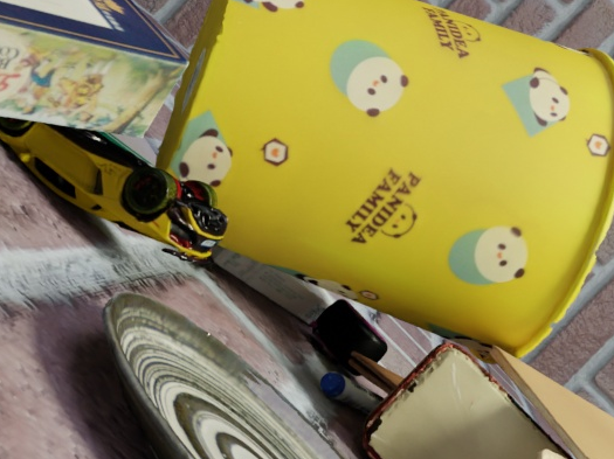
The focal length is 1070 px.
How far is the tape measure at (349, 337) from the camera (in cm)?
81.1
